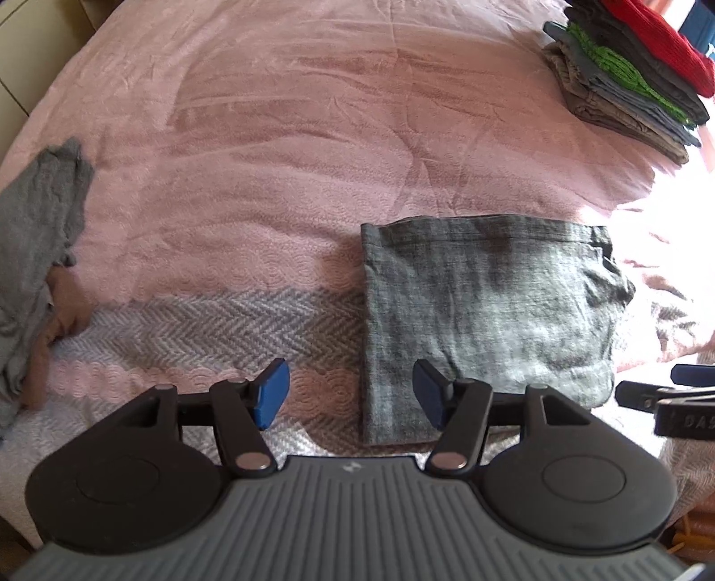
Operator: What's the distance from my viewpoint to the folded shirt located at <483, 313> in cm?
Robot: 23.9
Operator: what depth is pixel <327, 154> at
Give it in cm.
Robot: 32.0
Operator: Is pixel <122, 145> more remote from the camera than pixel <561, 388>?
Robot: Yes
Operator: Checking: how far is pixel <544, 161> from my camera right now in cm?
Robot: 34.6
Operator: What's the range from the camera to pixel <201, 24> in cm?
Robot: 41.8
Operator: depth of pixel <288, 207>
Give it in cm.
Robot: 28.5
